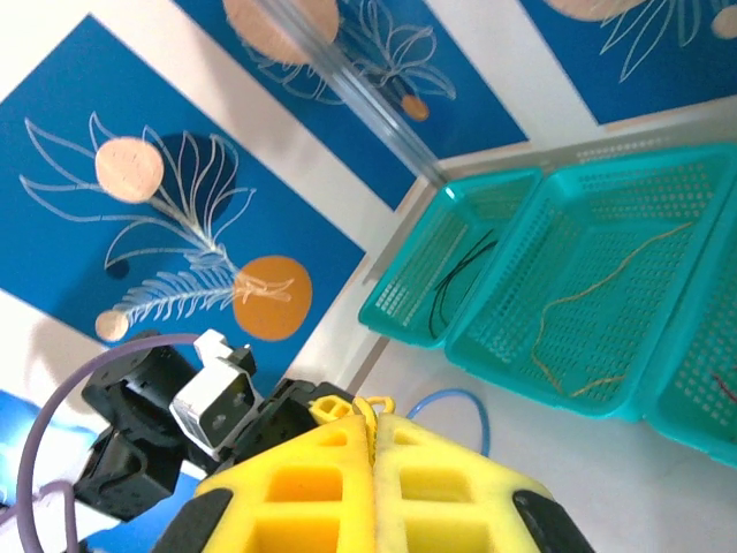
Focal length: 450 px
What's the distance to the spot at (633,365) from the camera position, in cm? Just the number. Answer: 42.5
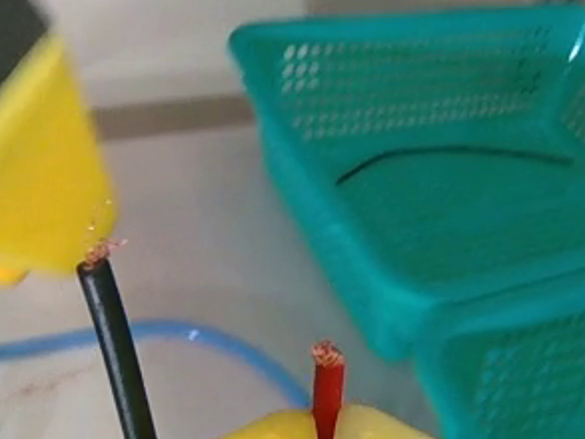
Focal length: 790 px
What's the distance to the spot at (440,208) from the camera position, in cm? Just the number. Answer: 58.8
